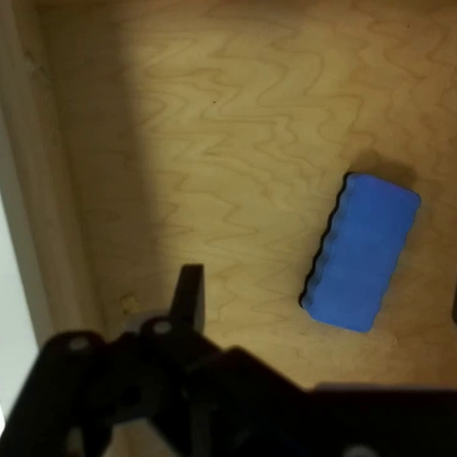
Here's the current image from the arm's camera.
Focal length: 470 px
Input: What does the sponge near (360, 254) measure lengthwise (millimeters)? Just the number.
Output: 107
Input: Give me the width of the sponge near (360, 254), please. (Unit: millimeters) Just the number.
Output: 56
Input: What is the depth value of the walled top drawer near (238, 127) (millimeters)? Just the number.
Output: 311
